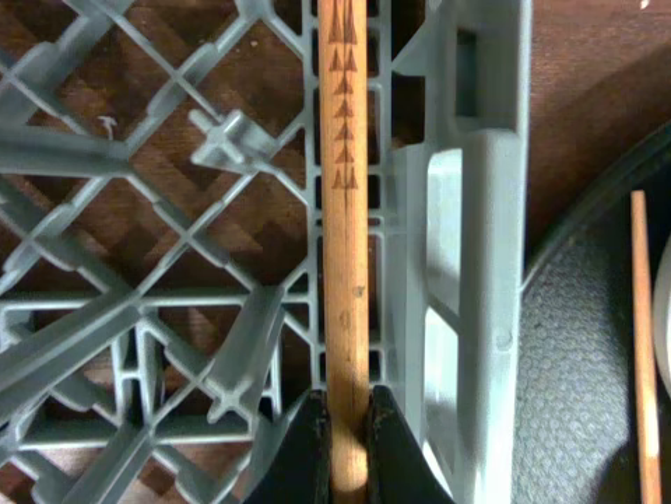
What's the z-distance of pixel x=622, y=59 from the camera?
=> 180 mm
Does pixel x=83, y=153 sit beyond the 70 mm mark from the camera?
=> Yep
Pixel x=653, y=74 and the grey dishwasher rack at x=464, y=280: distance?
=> 160 mm
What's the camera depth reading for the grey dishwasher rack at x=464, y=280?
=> 91 mm
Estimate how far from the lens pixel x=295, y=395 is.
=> 183 mm
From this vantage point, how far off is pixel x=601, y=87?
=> 181 mm
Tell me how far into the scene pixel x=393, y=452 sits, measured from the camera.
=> 66 mm
